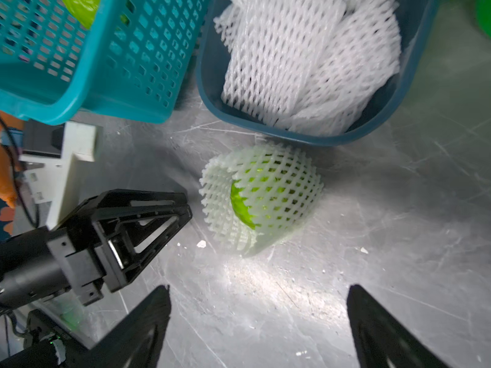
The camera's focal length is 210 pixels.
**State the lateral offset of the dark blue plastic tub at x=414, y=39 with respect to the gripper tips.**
right by 95 millimetres

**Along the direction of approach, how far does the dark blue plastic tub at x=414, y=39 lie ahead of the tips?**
roughly 84 millimetres

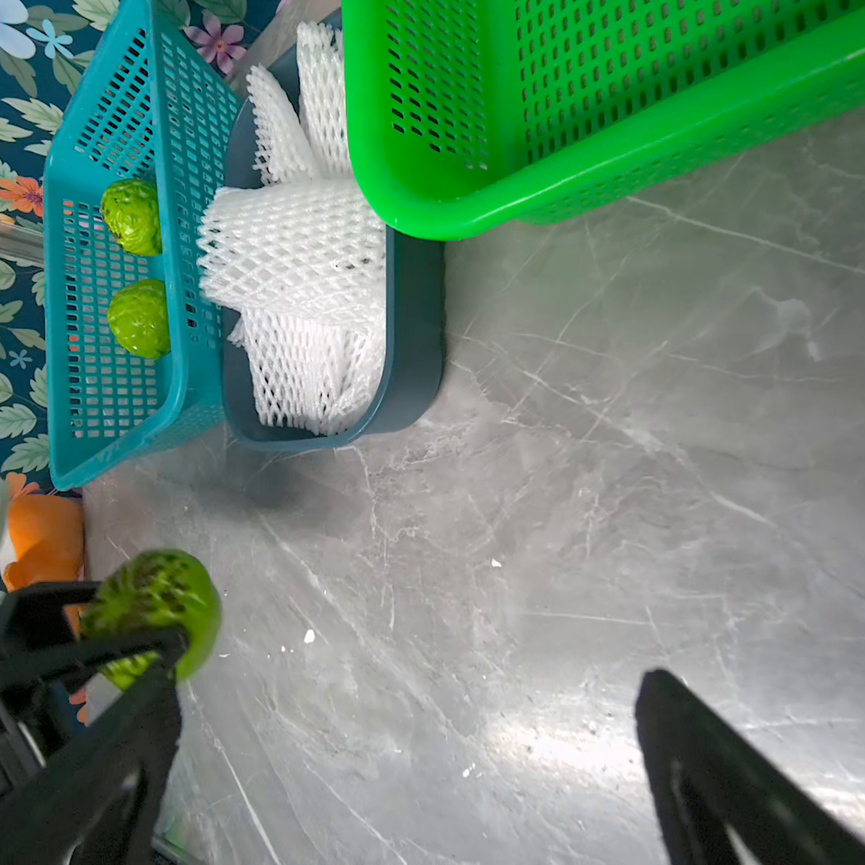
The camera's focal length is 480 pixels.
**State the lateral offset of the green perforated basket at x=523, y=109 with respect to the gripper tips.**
right by 70 millimetres

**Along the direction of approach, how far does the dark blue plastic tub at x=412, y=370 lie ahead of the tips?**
roughly 198 millimetres

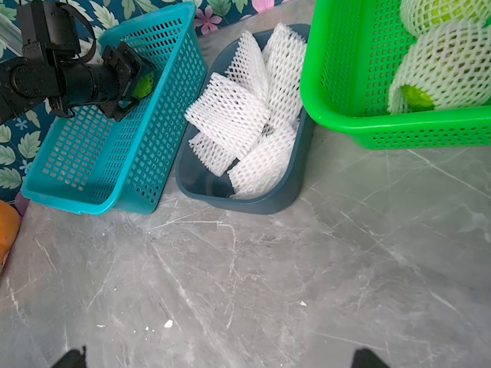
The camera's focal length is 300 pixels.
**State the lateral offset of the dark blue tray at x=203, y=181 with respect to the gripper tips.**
left by 13 millimetres

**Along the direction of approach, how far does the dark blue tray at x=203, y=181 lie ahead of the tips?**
roughly 340 millimetres

